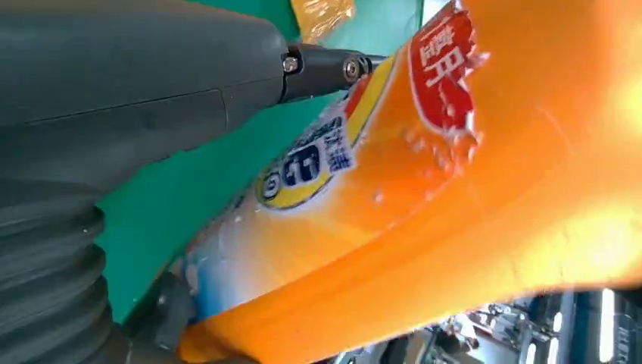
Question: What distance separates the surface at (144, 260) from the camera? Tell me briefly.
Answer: Around 297 millimetres.

